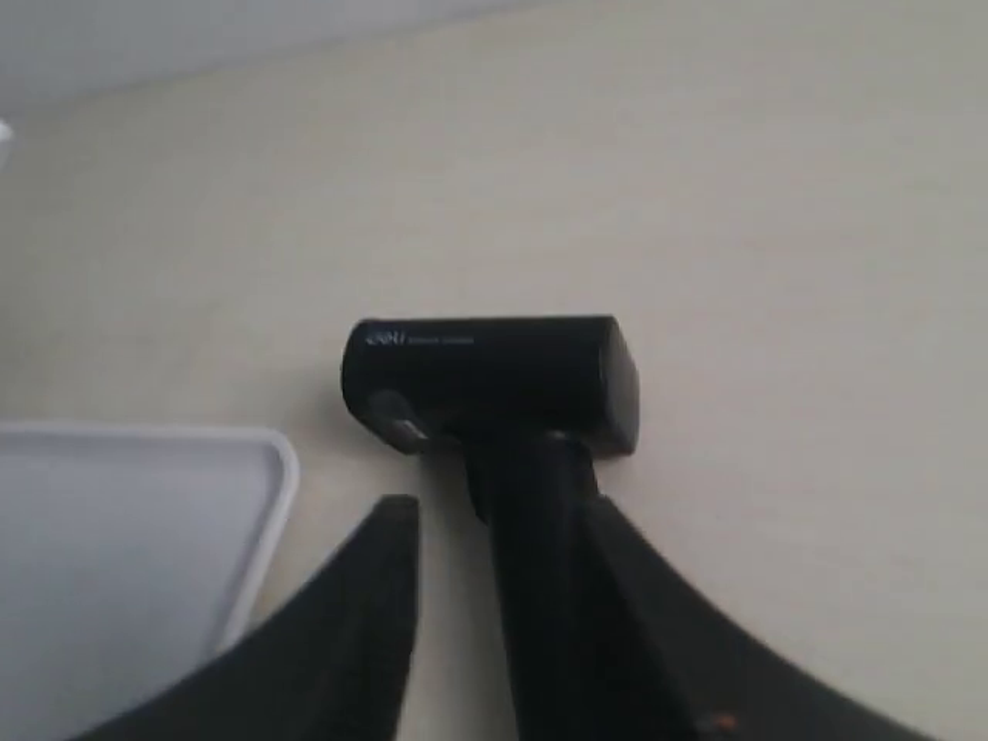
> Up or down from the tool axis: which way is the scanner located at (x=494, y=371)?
Down.
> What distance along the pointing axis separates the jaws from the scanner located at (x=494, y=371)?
12.8 cm.
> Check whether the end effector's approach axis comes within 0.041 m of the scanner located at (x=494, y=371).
Yes.
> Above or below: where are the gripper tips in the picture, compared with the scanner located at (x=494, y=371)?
Below.
